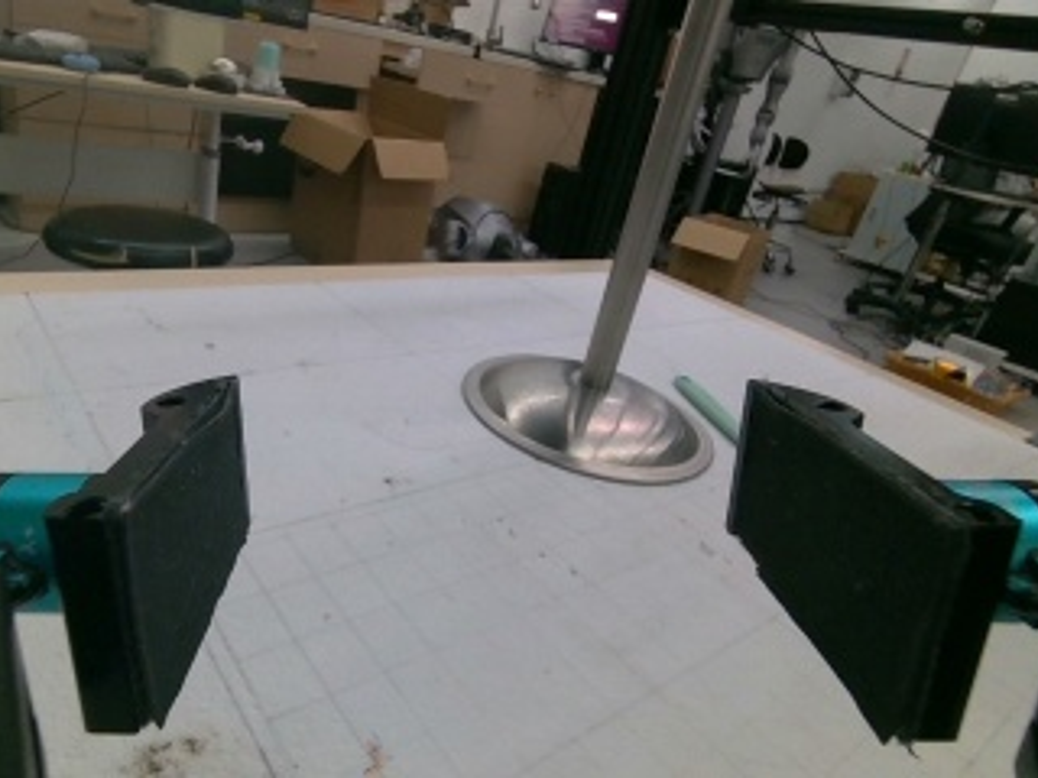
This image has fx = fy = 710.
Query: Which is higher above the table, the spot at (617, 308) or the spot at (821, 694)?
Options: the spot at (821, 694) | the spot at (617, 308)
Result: the spot at (617, 308)
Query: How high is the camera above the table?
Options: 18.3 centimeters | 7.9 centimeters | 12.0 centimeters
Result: 18.3 centimeters
